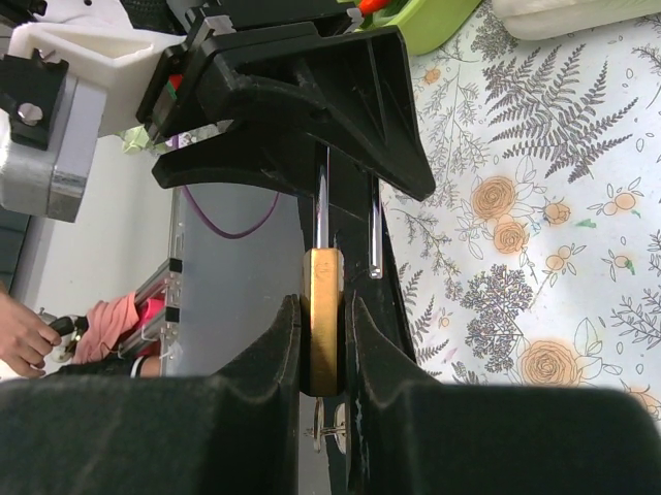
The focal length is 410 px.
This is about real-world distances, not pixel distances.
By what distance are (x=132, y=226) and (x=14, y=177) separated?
2433 mm

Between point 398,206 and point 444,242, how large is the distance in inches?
2.97

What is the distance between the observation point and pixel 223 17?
0.14 meters

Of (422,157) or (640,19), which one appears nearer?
(422,157)

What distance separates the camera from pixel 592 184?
296 millimetres

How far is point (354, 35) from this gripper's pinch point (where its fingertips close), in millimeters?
108

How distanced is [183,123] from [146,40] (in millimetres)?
33

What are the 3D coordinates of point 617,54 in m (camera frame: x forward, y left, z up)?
(0.305, -0.218, 0.151)

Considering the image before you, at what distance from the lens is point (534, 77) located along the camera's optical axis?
35.1 cm

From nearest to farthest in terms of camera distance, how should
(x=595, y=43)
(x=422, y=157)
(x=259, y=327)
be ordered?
(x=422, y=157) < (x=595, y=43) < (x=259, y=327)

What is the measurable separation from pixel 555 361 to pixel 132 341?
2.806 feet

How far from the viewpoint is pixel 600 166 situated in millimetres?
294

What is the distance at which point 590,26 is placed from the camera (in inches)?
12.05

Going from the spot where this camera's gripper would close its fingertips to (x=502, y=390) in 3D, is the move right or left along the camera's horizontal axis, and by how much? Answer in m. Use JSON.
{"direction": "right", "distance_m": 0.016}

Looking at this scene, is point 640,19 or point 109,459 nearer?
point 109,459

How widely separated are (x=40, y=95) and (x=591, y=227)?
0.32 m

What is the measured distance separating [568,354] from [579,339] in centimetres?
1.3

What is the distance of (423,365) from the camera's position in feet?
1.19

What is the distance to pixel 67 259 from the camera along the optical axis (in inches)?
81.38

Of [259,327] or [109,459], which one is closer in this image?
[109,459]

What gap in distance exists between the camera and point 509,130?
0.36 meters

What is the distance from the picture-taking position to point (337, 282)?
0.418 feet

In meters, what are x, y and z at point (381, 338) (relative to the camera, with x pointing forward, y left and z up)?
(0.101, -0.013, -0.022)

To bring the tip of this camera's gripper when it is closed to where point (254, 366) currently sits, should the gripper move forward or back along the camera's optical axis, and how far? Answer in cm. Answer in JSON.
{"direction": "back", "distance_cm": 6.7}

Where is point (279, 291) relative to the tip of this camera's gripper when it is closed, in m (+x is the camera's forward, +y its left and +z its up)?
(0.409, 0.069, -0.035)

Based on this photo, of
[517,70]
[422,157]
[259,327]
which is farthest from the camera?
[259,327]

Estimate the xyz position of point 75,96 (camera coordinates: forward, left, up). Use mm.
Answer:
(126, 80, 49)
